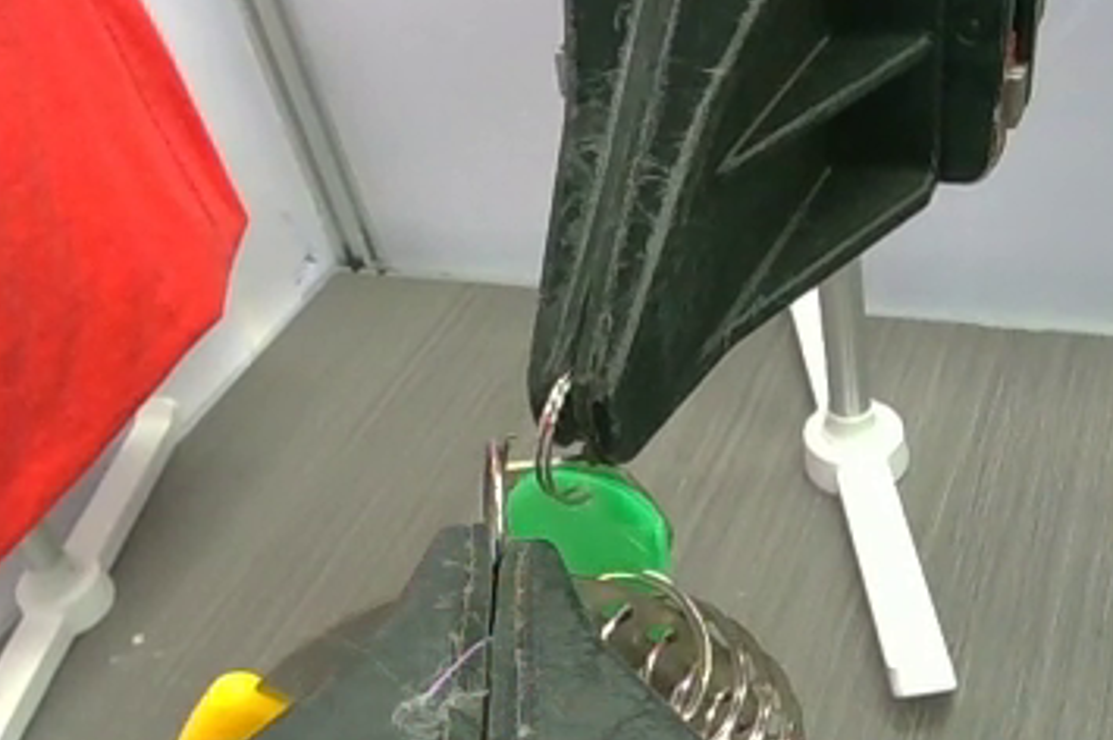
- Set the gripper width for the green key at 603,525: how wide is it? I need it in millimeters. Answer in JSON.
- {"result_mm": 14}
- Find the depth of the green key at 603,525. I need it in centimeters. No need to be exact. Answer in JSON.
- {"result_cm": 16}
